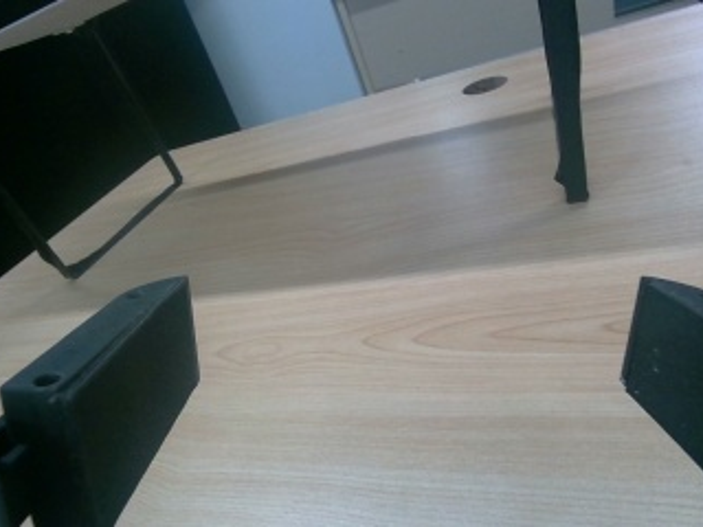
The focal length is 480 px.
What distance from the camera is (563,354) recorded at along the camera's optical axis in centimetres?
18.3

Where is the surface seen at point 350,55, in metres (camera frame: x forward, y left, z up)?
(1.755, 0.003, 0.765)

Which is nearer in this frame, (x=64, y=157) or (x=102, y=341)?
(x=102, y=341)

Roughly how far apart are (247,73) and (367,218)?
178.2 centimetres

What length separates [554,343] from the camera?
0.189 metres

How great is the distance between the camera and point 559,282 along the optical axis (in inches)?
8.53

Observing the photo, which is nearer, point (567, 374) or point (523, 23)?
point (567, 374)

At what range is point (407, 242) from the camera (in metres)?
0.290

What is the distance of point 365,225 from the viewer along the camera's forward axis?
12.84 inches

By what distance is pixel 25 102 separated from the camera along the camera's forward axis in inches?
44.85

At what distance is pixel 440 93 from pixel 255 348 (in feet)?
1.244

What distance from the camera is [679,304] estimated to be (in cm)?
7.9

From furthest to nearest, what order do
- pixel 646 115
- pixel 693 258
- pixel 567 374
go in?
pixel 646 115 → pixel 693 258 → pixel 567 374

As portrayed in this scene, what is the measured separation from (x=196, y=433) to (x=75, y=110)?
4.260 feet

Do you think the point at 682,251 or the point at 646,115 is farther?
the point at 646,115

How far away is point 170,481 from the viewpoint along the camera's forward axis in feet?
0.652

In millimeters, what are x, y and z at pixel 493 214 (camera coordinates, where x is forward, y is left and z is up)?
(284, -85, 30)

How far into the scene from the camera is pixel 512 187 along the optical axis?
302 mm

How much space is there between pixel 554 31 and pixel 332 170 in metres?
0.248

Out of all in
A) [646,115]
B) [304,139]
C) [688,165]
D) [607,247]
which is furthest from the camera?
[304,139]

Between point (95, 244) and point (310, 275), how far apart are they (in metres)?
0.298

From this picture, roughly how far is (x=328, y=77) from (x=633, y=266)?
70.00 inches

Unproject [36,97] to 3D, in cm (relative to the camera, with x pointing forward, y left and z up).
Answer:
(116.1, 75.5, 39.8)
